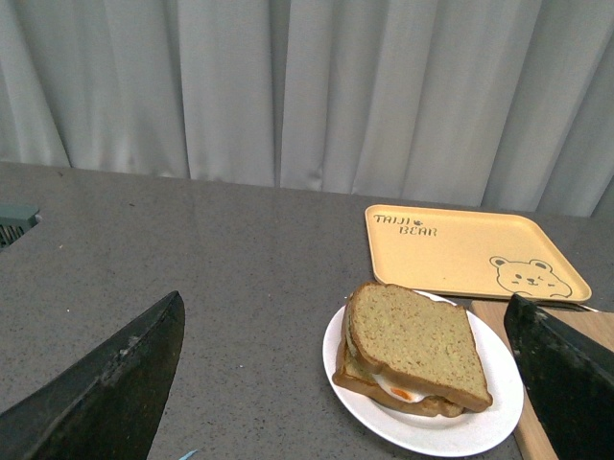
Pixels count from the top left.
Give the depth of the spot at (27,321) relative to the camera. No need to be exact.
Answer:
442 millimeters
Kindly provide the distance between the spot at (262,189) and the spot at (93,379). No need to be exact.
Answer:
705 millimeters
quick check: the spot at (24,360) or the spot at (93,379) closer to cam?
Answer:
The spot at (93,379)
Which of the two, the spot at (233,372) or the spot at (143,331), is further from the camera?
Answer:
The spot at (233,372)
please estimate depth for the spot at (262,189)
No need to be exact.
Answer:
760 millimeters
